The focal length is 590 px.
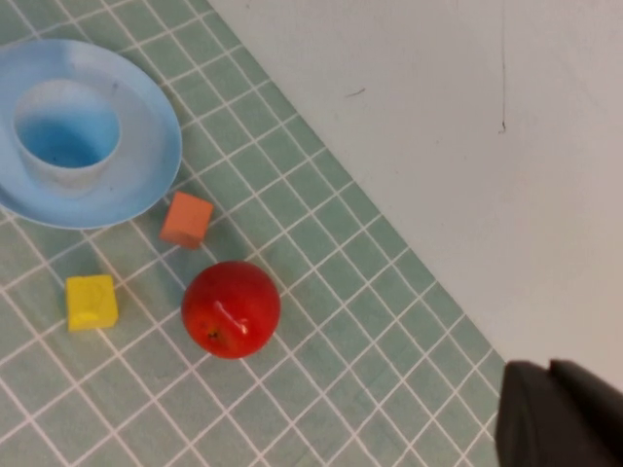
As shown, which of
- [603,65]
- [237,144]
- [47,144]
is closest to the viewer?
[603,65]

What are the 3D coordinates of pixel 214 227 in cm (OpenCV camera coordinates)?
(-8.7, -1.3, 57.5)

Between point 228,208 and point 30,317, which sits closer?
point 30,317

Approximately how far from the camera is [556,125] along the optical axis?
0.461m

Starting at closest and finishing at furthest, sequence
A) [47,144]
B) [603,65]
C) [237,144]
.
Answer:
[603,65], [47,144], [237,144]

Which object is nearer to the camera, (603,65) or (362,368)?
(603,65)

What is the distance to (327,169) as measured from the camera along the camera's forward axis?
2.147 ft

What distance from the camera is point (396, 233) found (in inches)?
26.15

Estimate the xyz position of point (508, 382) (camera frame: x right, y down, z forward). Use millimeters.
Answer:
(38, 26, 109)

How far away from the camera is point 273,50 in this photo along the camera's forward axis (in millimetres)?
645

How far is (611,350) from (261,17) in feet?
1.577

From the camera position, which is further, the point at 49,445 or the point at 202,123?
the point at 202,123

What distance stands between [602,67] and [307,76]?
0.303 metres

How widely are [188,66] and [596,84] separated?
1.278ft

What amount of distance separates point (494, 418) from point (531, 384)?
0.589 meters

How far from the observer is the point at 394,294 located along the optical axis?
63.8cm

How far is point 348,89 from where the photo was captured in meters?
0.598

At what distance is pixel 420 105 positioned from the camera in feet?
1.790

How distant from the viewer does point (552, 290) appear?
1.831ft

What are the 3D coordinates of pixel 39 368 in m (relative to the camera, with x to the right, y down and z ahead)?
(-0.209, 0.102, 0.471)

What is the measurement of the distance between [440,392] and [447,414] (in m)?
0.023

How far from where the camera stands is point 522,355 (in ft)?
2.093

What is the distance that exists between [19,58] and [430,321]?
1.576ft
